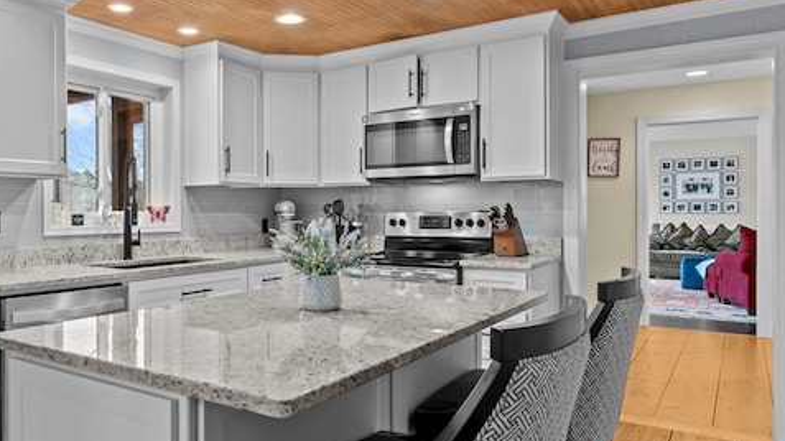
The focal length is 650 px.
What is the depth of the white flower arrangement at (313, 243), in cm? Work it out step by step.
Opposite edges: (273, 249), (363, 249)
True size ≈ 26.0 cm
Size in pixels = 363 - 273 = 90 px
Depth = focal length × true size / size in pixels = 650 × 26.0 / 90 = 187.8 cm
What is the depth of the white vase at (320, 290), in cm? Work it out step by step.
Opposite edges: (299, 292), (341, 292)
True size ≈ 12.5 cm
Size in pixels = 341 - 299 = 42 px
Depth = focal length × true size / size in pixels = 650 × 12.5 / 42 = 193.5 cm
